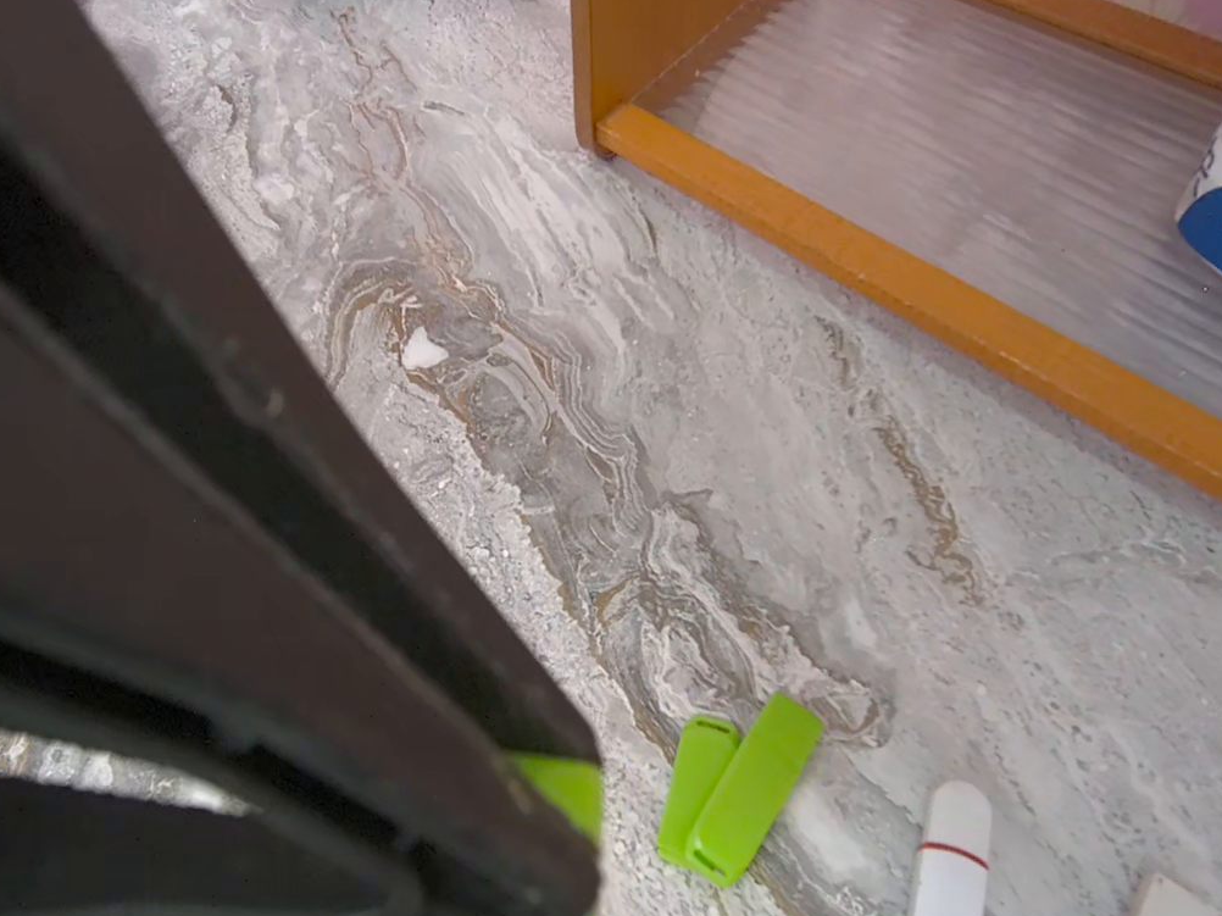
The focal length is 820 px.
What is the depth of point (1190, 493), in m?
0.28
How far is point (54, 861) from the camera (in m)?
0.06
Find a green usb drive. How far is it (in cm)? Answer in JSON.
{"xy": [776, 750], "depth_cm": 25.2}
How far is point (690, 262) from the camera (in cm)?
35.2
